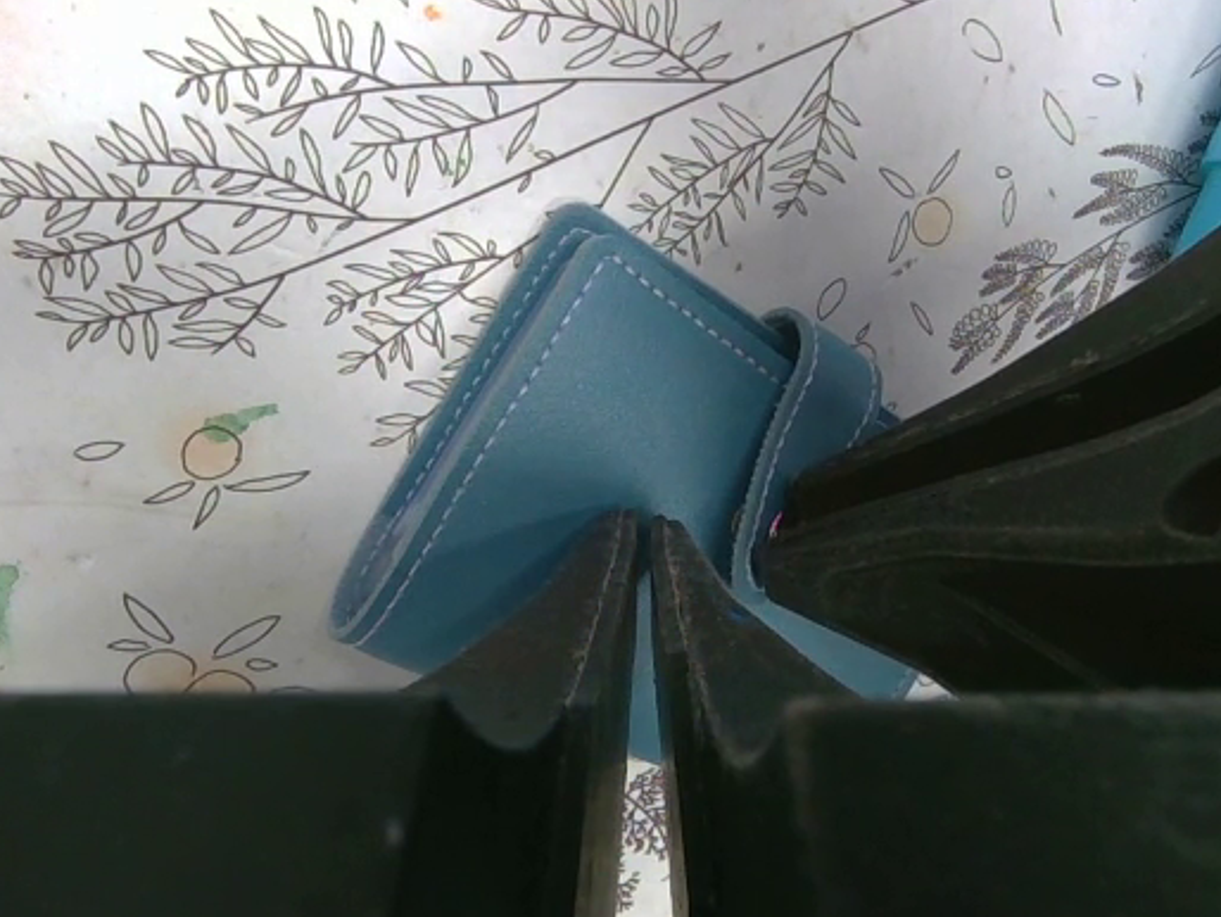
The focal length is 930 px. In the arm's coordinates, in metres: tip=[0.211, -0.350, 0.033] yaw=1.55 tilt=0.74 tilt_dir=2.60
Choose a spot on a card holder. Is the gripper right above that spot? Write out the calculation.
Card holder: at (597, 405)
Spot straight below the gripper: (640, 536)
Gap right in the image ≈ -0.006 m
Gap up in the image ≈ 0.022 m
Image right, in the arm's axes = (cos(yaw), sin(yaw)) = (cos(1.55), sin(1.55)) = (0.021, 1.000)
Image up, in the arm's axes = (-sin(yaw), cos(yaw)) = (-1.000, 0.021)
Move = gap right × image right + gap up × image up = -0.006 × (0.021, 1.000) + 0.022 × (-1.000, 0.021) = (-0.022, -0.006) m
New position = tip + move = (0.211, -0.350) + (-0.022, -0.006) = (0.189, -0.356) m
Length of the move = √((-0.022)² + (-0.006)²) = 0.023 m
Lined up (within 0.02 m)? 0.023 ≥ 0.02, so no
